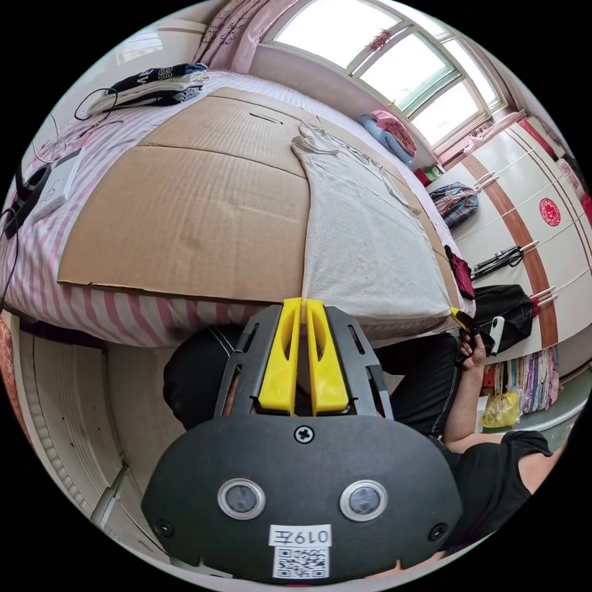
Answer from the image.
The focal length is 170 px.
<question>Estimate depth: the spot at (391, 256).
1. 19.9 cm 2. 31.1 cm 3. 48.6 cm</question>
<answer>3. 48.6 cm</answer>
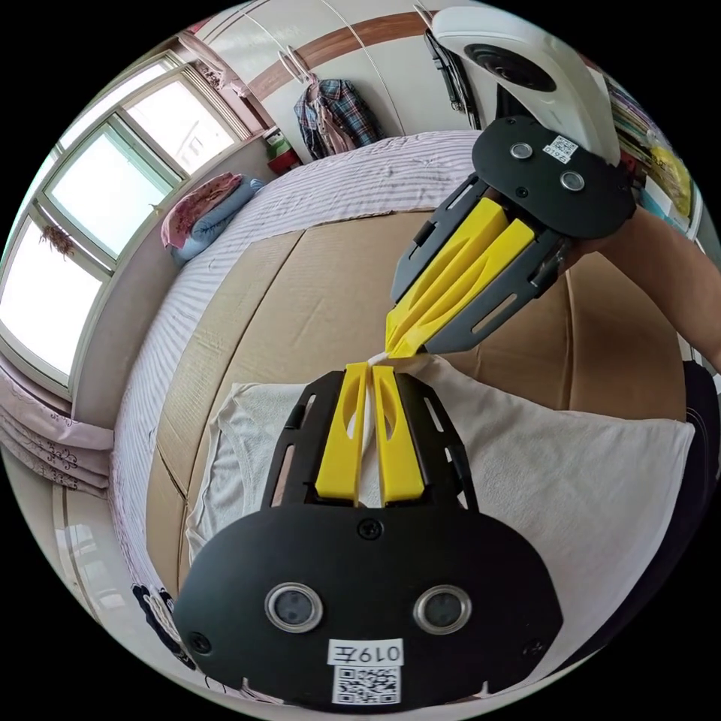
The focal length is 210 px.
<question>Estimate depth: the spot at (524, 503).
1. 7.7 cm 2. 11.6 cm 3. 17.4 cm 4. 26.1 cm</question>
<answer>3. 17.4 cm</answer>
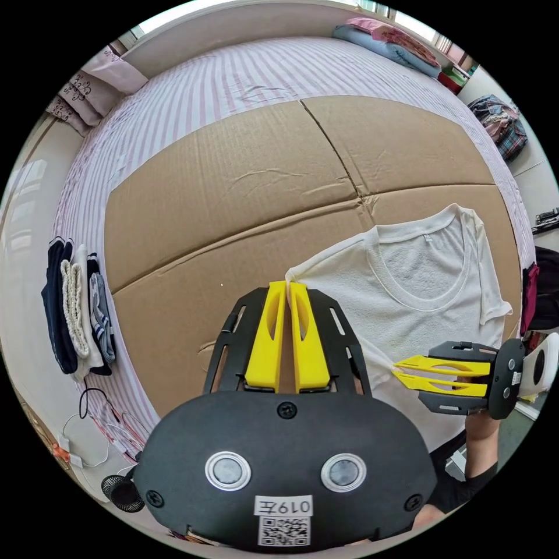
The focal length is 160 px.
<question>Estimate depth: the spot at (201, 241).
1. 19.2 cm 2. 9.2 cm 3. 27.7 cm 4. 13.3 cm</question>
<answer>3. 27.7 cm</answer>
